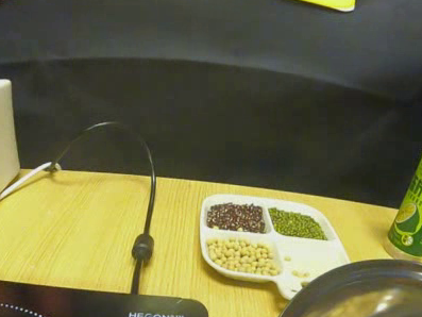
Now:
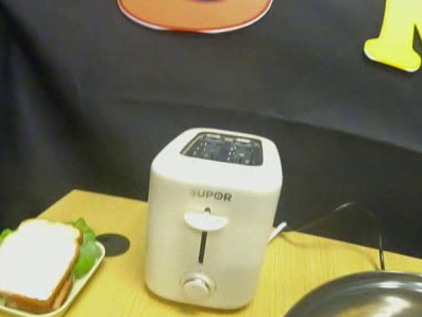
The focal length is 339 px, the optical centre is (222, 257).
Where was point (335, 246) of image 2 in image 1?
[111, 179]
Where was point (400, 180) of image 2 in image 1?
[206, 102]
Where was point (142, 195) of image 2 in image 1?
out of view
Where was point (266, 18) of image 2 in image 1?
out of view
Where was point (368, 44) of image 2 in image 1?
out of view
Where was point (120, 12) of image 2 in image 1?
out of view
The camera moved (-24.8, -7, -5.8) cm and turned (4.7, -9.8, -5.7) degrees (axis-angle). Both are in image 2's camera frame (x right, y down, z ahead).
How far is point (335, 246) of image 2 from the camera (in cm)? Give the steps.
Match in image 1: (111, 179)
Lens distortion: too large to triangulate
Depth ≈ 52.3 cm
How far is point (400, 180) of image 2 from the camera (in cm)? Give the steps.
Match in image 1: (206, 102)
Lens distortion: too large to triangulate
Depth ≈ 55.8 cm
